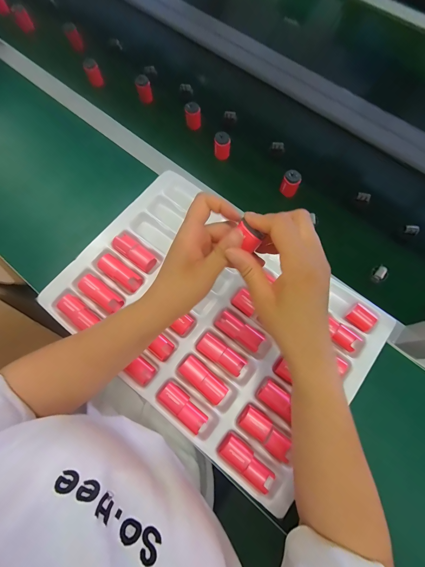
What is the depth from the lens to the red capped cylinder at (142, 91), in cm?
55.9
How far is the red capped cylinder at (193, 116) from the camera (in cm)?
54.5
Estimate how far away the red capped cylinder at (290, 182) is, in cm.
49.5
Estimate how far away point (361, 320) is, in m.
0.392
